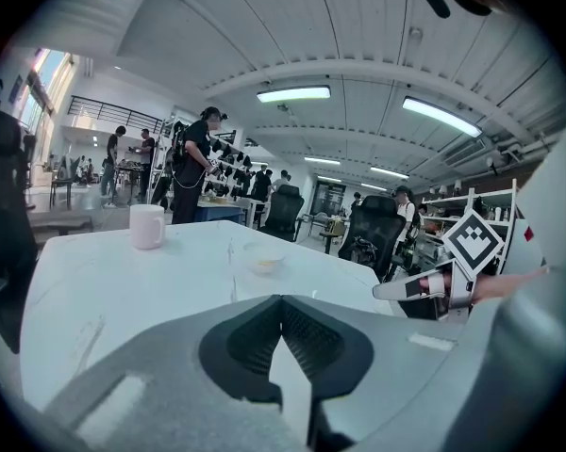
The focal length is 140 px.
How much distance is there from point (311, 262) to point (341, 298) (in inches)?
7.08

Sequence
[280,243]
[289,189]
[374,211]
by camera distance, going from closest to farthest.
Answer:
1. [280,243]
2. [374,211]
3. [289,189]

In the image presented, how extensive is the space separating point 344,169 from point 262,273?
5.568 metres

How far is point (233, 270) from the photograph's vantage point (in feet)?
0.960

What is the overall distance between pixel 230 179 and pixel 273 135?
218.1 cm

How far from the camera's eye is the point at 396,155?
10.556 feet

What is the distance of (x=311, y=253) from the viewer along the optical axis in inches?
20.42

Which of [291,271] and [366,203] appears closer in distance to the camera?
[291,271]

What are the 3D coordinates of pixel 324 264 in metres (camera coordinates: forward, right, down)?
(0.443, 0.132, 0.123)

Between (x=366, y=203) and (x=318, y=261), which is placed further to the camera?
(x=366, y=203)

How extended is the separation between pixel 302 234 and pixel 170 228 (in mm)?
3861

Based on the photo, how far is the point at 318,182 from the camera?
5.258 m

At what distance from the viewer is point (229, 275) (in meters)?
0.272

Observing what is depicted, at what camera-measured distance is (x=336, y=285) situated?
319mm

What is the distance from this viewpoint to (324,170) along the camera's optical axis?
5.008 m

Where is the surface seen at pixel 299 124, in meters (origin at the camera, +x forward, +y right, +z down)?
(3.304, 0.450, -2.684)

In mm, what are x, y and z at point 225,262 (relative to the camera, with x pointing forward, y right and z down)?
(320, -136, 87)

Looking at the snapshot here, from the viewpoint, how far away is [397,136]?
7.891 feet

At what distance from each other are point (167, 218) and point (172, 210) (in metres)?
0.170

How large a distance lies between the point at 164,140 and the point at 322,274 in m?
3.206

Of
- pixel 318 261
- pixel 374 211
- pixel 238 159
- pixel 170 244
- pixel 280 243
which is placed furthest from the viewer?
pixel 238 159

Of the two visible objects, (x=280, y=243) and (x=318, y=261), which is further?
(x=280, y=243)

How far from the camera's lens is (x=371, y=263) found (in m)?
1.073
